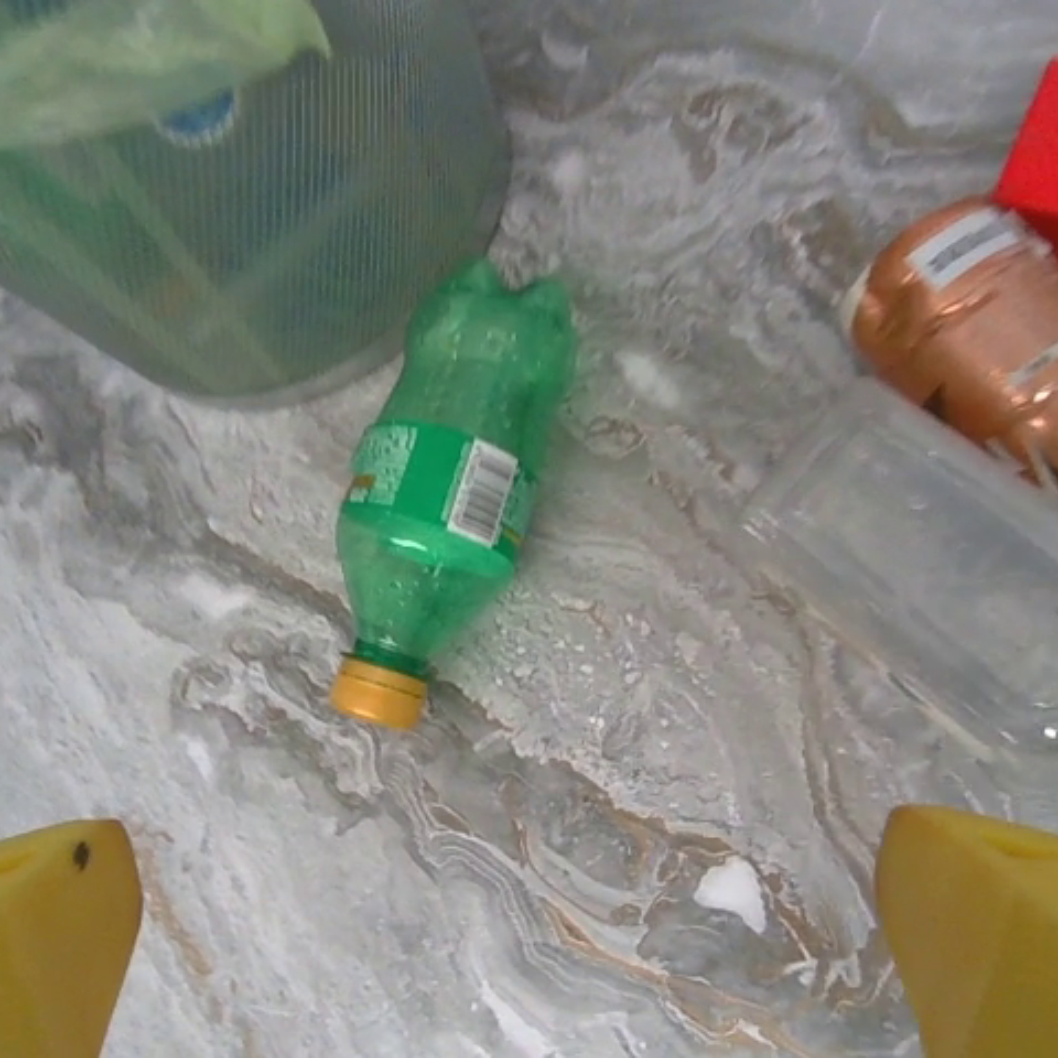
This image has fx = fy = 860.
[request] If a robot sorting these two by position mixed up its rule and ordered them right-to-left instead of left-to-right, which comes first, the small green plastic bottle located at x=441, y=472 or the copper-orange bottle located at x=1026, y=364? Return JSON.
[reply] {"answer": "the copper-orange bottle"}
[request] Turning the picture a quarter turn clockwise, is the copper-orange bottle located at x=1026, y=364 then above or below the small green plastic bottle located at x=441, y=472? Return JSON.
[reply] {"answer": "below"}
